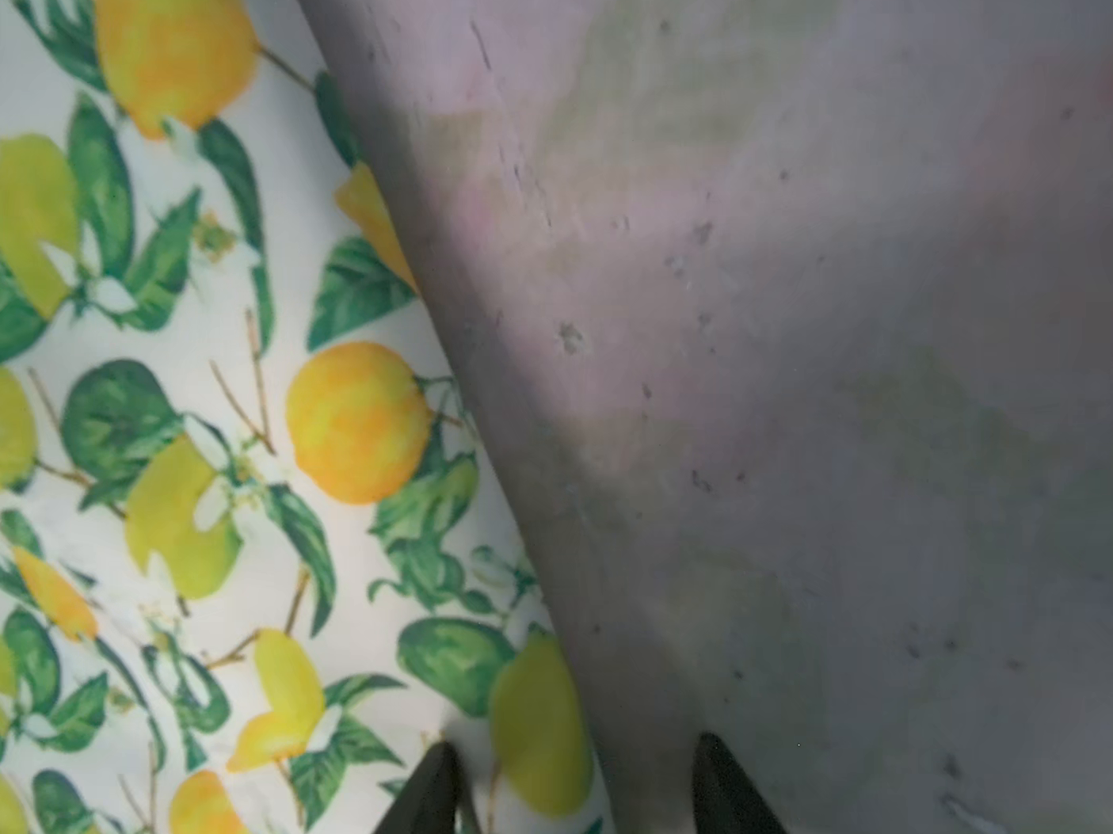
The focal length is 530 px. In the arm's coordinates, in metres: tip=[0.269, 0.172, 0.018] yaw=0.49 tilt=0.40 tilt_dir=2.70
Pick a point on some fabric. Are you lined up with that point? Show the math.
Fabric: pixel (165, 584)
Spot straight below the gripper: (561, 755)
Gap right in the image ≈ -0.075 m
Gap up in the image ≈ 0.025 m
Image right, in the arm's axes = (cos(yaw), sin(yaw)) = (cos(0.49), sin(0.49)) = (0.882, 0.471)
Image up, in the arm's axes = (-sin(yaw), cos(yaw)) = (-0.471, 0.882)
Move = gap right * image right + gap up * image up = -0.075 * (0.882, 0.471) + 0.025 * (-0.471, 0.882) = (-0.078, -0.013) m
Goal = tip + move = (0.269, 0.172) + (-0.078, -0.013) = (0.191, 0.159) m
Distance to move = sqrt((-0.078)^2 + (-0.013)^2) = 0.079 m
Lined up (within 0.02 m)? 0.079 >= 0.02, so no
